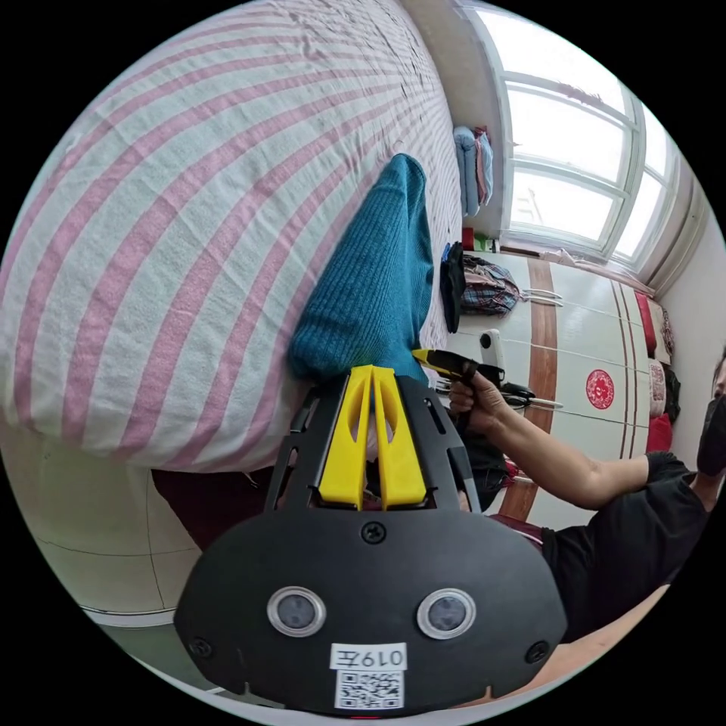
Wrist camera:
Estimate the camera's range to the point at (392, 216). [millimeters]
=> 158
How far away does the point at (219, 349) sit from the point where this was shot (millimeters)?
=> 82
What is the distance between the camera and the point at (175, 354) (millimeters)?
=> 63
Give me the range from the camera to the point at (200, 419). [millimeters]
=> 77
